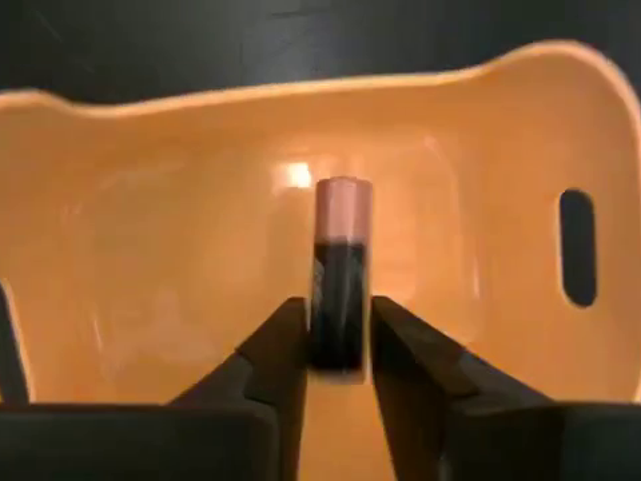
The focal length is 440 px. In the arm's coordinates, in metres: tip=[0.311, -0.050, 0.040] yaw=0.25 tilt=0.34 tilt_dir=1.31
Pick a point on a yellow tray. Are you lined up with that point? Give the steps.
Yellow tray: at (127, 229)
Going straight down, the gripper lands at: (332, 315)
Offset right in the picture ≈ -0.054 m
Offset up in the picture ≈ 0.021 m
Picture right, in the arm's axes = (cos(yaw), sin(yaw)) = (cos(0.25), sin(0.25)) = (0.969, 0.247)
Picture up, in the arm's axes = (-sin(yaw), cos(yaw)) = (-0.247, 0.969)
Move = offset right * picture right + offset up * picture up = -0.054 * (0.969, 0.247) + 0.021 * (-0.247, 0.969) = (-0.058, 0.007) m
Goal = tip + move = (0.311, -0.050) + (-0.058, 0.007) = (0.253, -0.043) m
Distance to move = sqrt((-0.058)^2 + 0.007^2) = 0.058 m
Lined up (within 0.02 m)? 0.058 >= 0.02, so no
